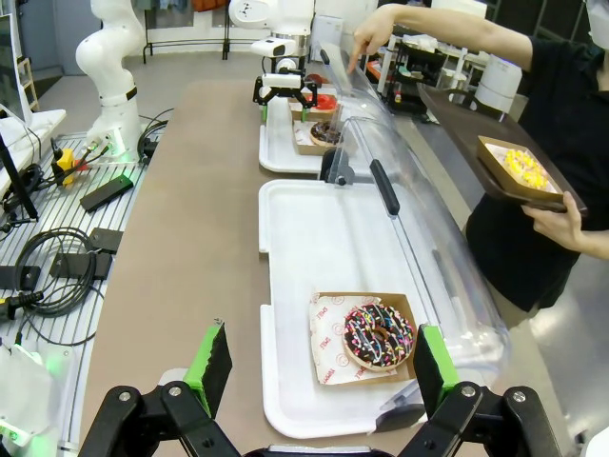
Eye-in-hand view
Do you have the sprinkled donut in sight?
Yes.
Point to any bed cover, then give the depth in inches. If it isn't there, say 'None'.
None
